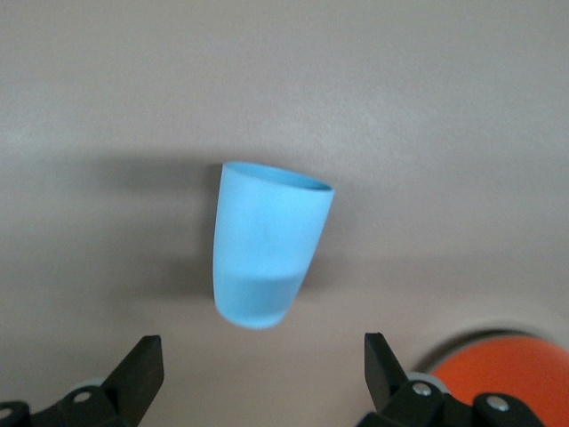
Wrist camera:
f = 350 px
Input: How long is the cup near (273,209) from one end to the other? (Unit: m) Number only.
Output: 0.117
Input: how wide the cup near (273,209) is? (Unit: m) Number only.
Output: 0.068
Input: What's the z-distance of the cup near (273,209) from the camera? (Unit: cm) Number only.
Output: 21.4
